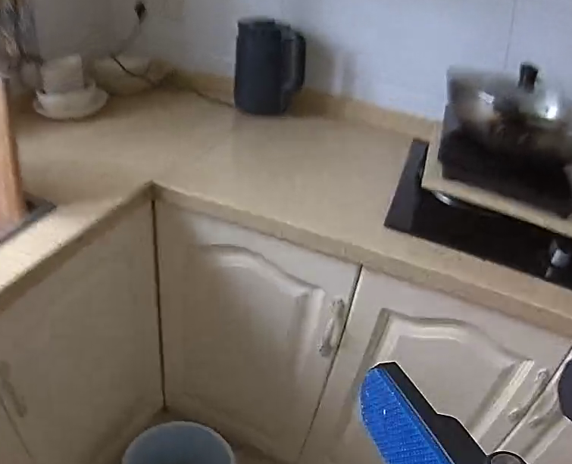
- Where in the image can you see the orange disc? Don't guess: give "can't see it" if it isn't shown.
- can't see it
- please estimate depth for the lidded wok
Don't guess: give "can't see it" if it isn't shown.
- 714 millimetres.
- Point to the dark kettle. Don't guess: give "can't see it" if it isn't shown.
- (x=267, y=77)
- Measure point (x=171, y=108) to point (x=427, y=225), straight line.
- 762 millimetres.
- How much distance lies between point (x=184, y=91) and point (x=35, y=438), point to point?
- 1023 millimetres.
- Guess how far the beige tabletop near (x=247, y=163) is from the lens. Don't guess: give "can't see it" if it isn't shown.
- 984 millimetres.
